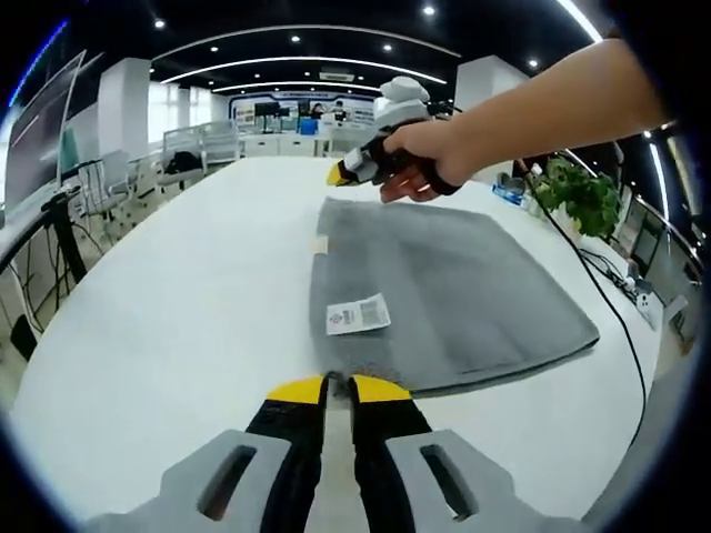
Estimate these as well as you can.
the small white care label at pixel (363, 315) major axis length ... 5 centimeters.
the small white care label at pixel (363, 315) depth (from camera) ... 19 centimeters.
